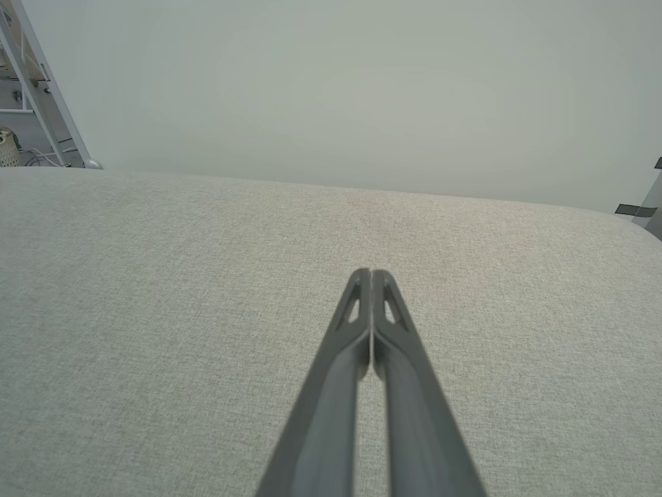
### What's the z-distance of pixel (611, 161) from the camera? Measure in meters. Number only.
0.519

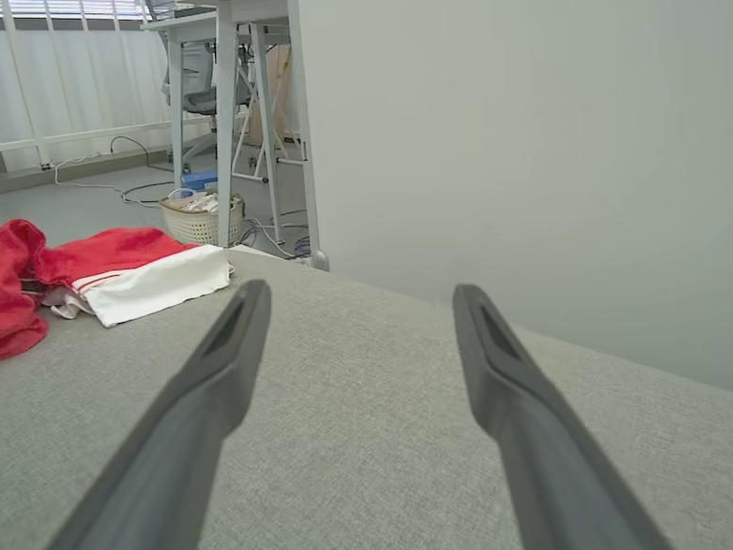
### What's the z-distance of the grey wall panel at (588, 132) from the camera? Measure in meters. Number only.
0.509

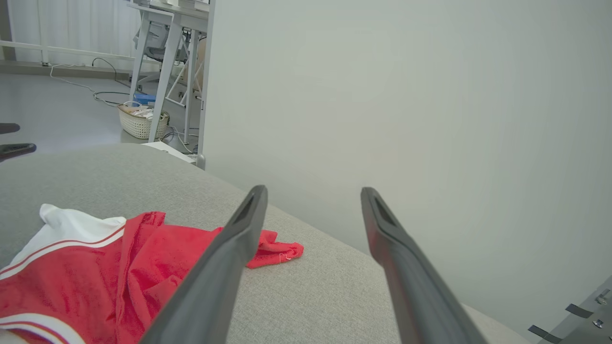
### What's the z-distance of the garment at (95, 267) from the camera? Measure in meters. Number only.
0.272

